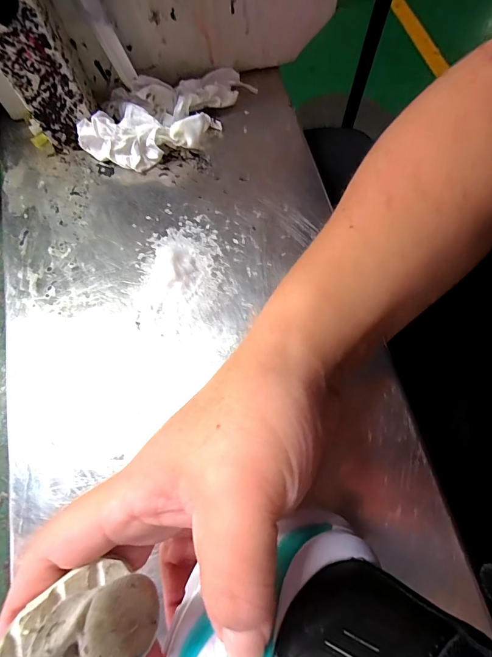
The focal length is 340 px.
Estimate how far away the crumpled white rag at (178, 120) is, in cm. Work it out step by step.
Endpoints: (84, 151), (247, 84)
Actual size ~ 13.5 cm
Apparent size = sqrt((247 - 84)**2 + (151 - 84)**2) = 176 px
Depth = focal length * actual size / apparent size = 340 * 13.5 / 176 = 26.1 cm
